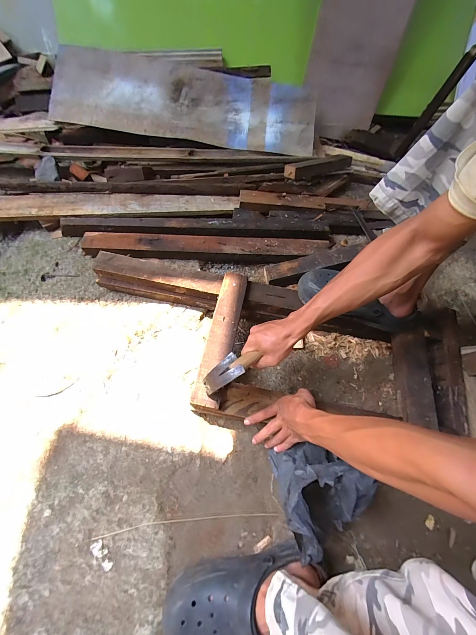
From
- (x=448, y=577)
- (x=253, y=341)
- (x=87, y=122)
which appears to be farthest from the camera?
(x=87, y=122)

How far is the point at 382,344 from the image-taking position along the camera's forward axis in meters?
0.699

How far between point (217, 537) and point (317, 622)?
0.337 m

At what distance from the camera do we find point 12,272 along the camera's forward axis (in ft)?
2.404

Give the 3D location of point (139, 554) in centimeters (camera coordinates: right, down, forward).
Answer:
(-18.1, 42.8, 50.7)

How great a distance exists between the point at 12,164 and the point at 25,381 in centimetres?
82.1

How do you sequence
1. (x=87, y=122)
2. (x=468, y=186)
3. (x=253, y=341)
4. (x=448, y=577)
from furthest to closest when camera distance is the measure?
1. (x=87, y=122)
2. (x=253, y=341)
3. (x=468, y=186)
4. (x=448, y=577)

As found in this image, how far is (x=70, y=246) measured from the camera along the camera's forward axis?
776mm

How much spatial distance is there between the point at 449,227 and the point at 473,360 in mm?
452

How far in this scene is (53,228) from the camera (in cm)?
78.4

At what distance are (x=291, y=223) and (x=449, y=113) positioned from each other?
1.522 ft

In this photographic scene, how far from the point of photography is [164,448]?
1.903 ft

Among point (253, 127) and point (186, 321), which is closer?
point (186, 321)

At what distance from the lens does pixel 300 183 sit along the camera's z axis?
3.072 feet

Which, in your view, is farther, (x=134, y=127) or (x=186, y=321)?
(x=134, y=127)

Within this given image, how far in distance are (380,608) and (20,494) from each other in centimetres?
62.8

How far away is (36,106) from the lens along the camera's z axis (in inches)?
38.60

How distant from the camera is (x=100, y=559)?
1.646 ft

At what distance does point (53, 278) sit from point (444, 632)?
930mm

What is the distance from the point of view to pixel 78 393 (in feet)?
2.000

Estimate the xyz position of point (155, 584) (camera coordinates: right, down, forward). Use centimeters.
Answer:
(-14.6, 46.6, 49.4)

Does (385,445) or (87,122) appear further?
(87,122)

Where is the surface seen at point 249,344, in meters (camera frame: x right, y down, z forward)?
(0.023, 0.047, 0.499)
